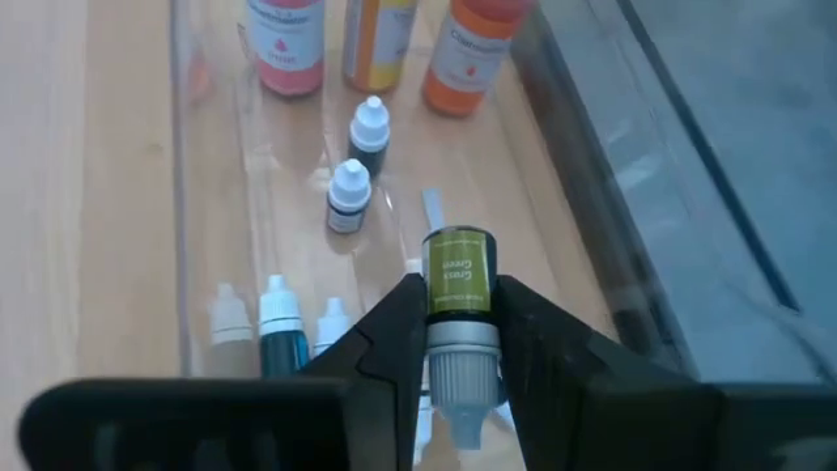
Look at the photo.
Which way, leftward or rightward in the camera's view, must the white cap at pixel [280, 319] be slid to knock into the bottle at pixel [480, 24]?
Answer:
rightward
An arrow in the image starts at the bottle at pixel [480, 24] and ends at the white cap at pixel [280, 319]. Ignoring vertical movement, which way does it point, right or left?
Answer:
left
